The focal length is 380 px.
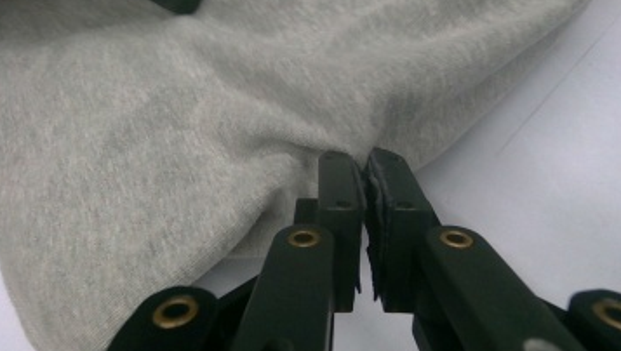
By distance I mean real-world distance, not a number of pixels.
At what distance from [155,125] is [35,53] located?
0.255ft

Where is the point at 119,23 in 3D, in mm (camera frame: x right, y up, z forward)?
(-97, 77, 194)

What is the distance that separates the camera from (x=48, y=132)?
0.550 ft

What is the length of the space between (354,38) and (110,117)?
0.114 m

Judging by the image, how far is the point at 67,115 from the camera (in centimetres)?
17.1

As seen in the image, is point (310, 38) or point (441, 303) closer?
point (441, 303)

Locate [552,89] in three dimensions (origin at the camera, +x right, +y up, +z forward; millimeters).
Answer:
(102, 36, 153)

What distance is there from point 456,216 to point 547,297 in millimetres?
38

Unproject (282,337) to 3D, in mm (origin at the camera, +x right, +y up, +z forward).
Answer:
(-4, -22, 52)

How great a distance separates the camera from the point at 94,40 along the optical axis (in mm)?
190

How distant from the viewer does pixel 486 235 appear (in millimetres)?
130

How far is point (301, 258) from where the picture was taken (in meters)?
0.069

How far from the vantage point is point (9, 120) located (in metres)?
0.171

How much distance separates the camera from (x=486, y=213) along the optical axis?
0.440 feet

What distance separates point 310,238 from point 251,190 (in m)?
0.069

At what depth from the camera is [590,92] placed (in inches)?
5.87

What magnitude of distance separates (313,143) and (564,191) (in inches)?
3.68

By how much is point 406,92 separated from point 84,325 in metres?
0.128

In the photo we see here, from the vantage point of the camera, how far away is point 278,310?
0.057 meters

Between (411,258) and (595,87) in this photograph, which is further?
(595,87)

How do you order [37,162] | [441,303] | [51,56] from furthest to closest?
1. [51,56]
2. [37,162]
3. [441,303]

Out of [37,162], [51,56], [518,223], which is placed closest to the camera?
[518,223]

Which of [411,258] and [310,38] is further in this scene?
[310,38]
